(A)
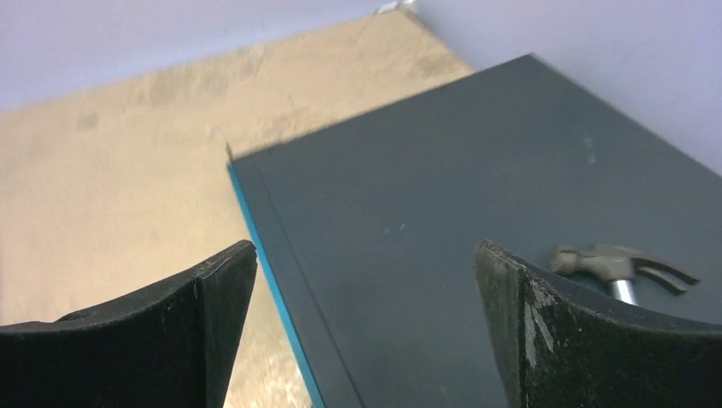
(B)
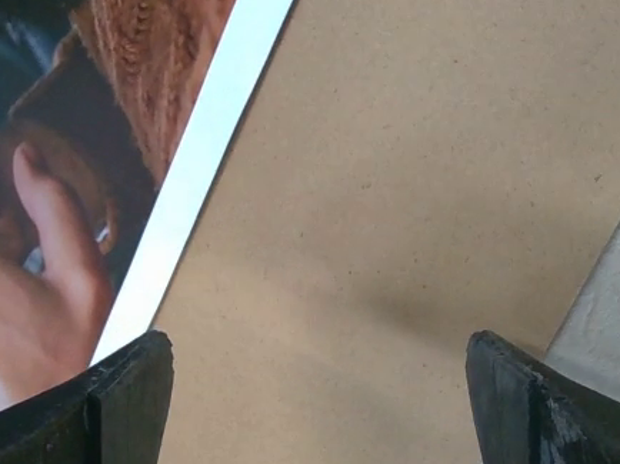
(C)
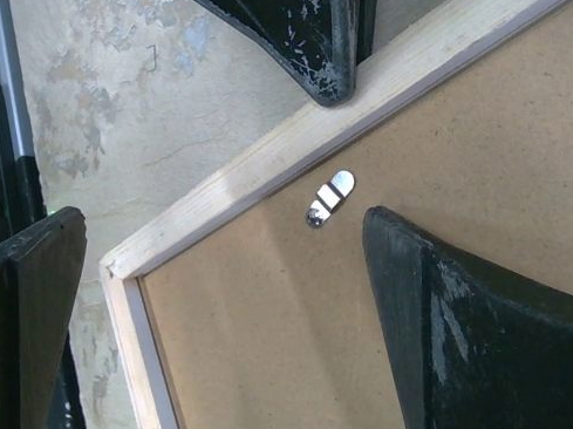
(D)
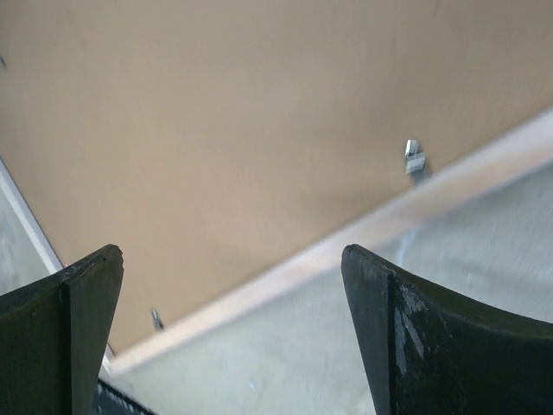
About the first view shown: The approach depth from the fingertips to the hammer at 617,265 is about 1.5 cm.
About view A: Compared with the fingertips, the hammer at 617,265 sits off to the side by 13.2 cm to the right.
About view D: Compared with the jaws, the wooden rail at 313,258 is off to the right.
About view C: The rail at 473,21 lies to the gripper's right.
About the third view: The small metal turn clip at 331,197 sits 3.7 cm from the gripper's fingertips.
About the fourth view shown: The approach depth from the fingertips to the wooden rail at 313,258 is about 3.5 cm.
